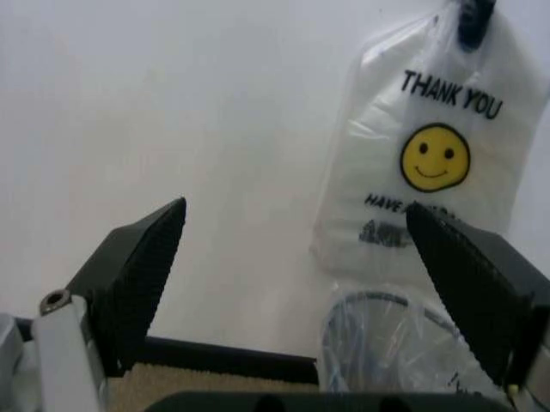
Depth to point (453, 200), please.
Maybe 48.6 cm.
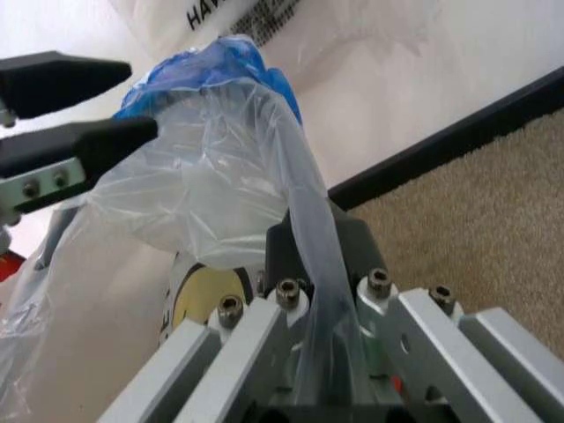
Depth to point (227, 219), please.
Maybe 15.5 cm.
